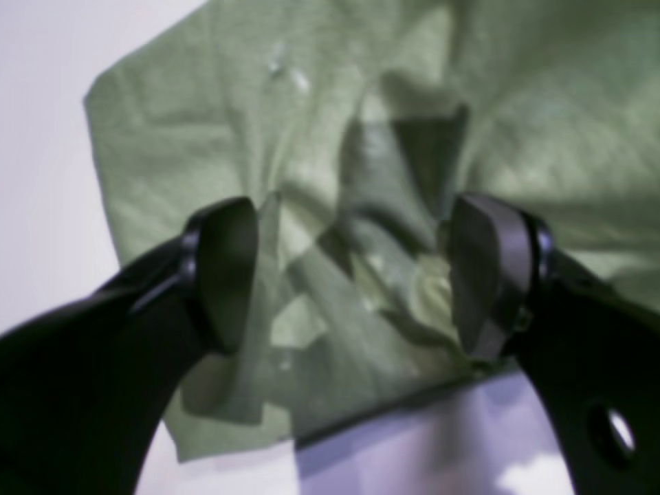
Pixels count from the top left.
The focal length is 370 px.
Quick one: the surface at (242, 401) or the surface at (96, 50), which is farther out from the camera?
Answer: the surface at (96, 50)
Tell me if the surface at (226, 453) is beyond 9 inches from the camera.
Answer: no
Tell me the distance between the camera and the surface at (578, 476). Use inches. Roughly is fine.
Answer: 3 inches
What's the depth of the surface at (49, 168) in this frame in inches? Roughly is fine.
Answer: 8 inches
How distant is the surface at (242, 401) from the surface at (32, 111) in inches? Roughly is fine.
Answer: 7 inches
